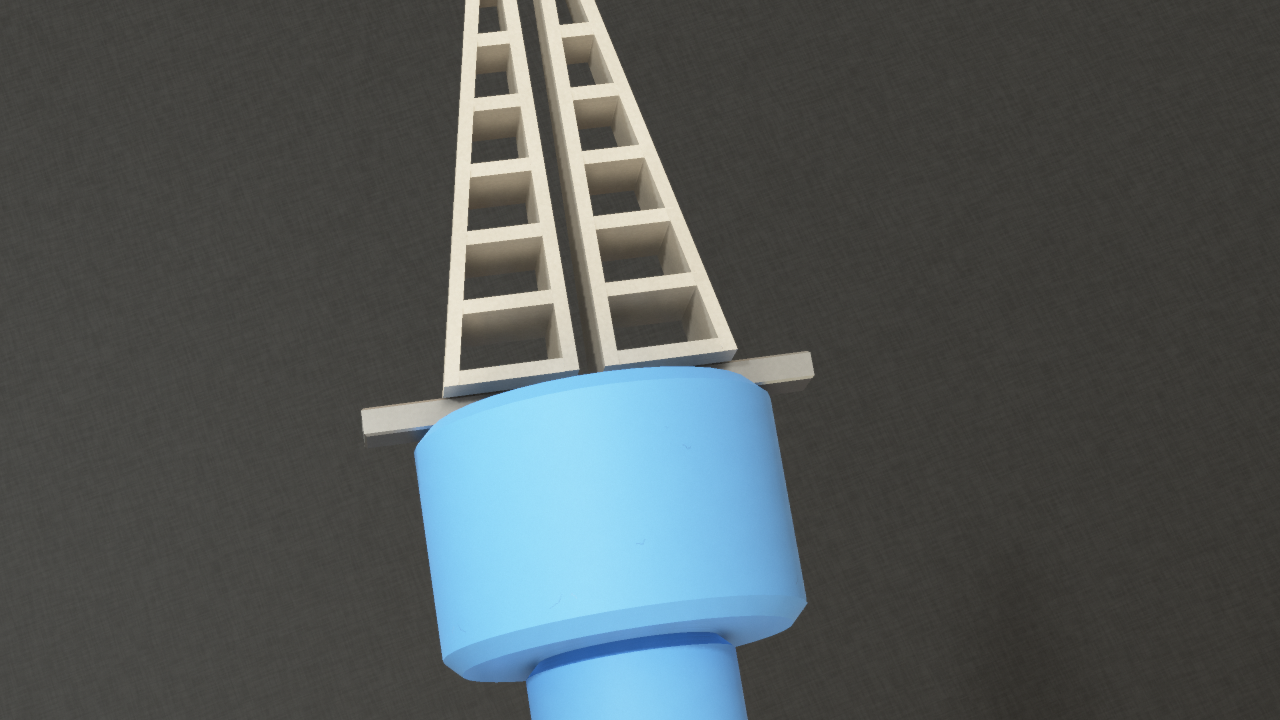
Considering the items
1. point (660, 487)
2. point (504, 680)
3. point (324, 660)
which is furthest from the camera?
point (324, 660)

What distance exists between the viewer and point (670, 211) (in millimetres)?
468

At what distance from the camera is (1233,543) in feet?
4.41

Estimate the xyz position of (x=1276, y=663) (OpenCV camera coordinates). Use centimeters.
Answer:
(37.6, 17.9, 131.3)

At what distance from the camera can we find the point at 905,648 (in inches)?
51.93

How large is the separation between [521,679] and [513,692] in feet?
2.78

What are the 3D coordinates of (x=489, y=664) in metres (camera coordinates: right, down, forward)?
(-0.030, 0.060, 0.441)

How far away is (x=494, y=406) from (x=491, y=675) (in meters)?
0.06

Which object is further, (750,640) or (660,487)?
(750,640)

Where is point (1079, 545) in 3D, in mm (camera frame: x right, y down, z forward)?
(266, 112, 1344)

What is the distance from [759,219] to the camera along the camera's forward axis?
1.44m

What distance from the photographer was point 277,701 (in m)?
1.31

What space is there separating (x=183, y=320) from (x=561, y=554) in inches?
40.46

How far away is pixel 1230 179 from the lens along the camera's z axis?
1444mm

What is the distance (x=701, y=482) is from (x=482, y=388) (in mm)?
54

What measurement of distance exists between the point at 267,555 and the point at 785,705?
325mm

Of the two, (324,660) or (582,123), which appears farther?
(324,660)

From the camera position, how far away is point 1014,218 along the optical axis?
143.4cm

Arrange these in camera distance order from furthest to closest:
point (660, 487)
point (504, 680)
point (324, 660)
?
point (324, 660), point (504, 680), point (660, 487)

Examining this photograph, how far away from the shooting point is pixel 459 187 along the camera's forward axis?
1.527ft

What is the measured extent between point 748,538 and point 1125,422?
0.98m

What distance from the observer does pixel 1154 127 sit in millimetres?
1460

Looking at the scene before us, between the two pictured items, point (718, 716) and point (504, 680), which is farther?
point (504, 680)
